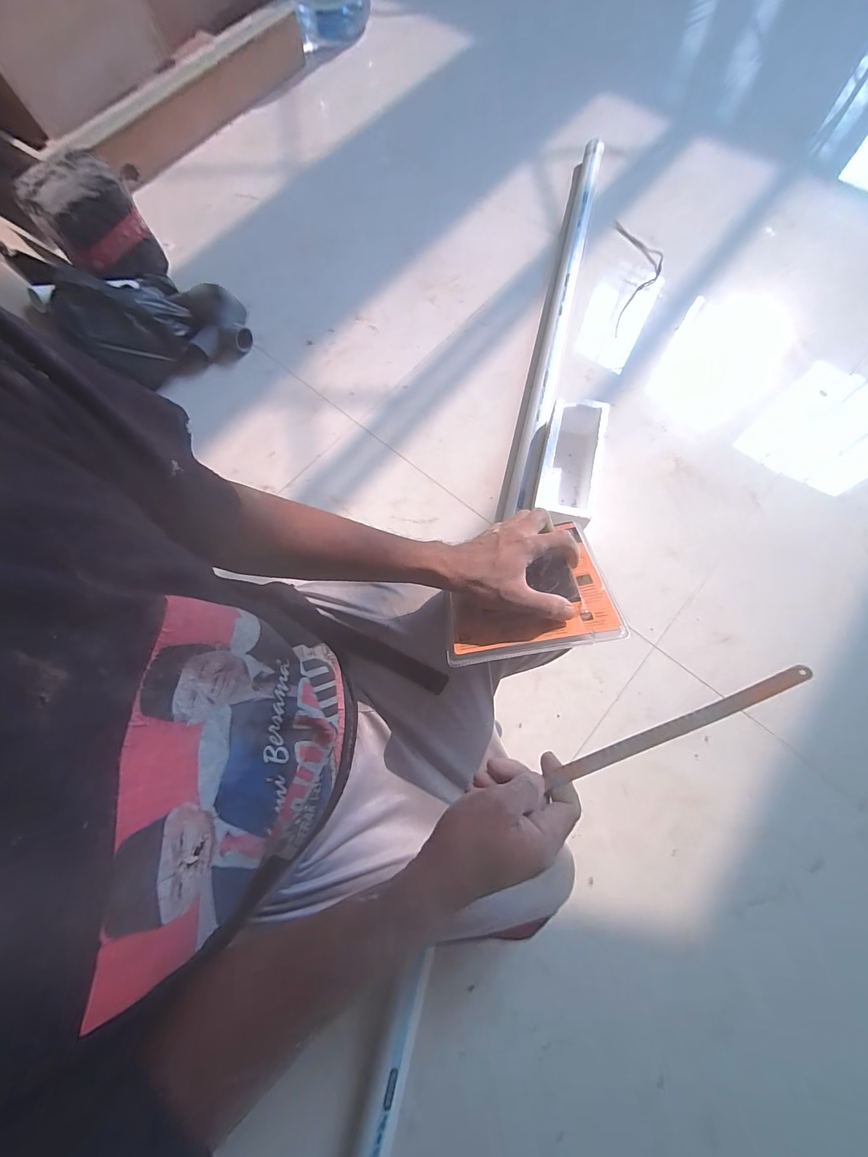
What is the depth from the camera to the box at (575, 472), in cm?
84.6
